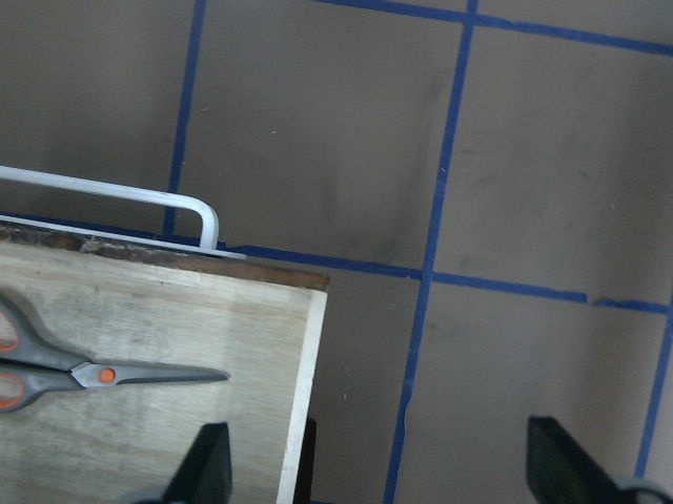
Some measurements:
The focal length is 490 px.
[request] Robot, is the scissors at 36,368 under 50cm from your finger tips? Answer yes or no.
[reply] yes
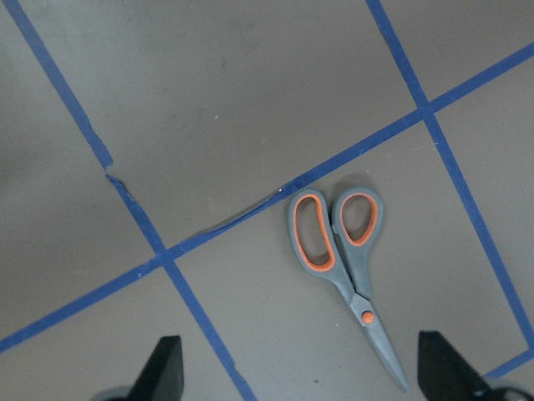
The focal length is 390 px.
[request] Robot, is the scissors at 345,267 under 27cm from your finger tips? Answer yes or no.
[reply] yes
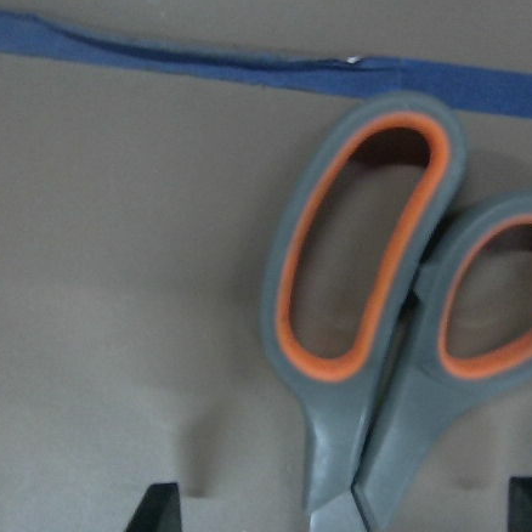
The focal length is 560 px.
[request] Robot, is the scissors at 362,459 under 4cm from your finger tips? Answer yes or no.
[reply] yes
